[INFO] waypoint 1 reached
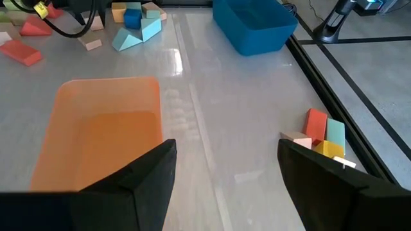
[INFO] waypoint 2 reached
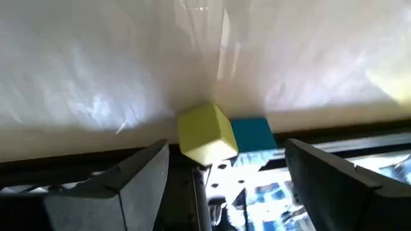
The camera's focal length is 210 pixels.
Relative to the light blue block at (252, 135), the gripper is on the left.
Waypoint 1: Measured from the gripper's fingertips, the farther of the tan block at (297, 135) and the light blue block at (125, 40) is the light blue block.
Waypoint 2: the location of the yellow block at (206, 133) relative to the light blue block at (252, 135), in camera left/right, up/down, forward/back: 0.036 m left, 0.004 m up and 0.025 m back
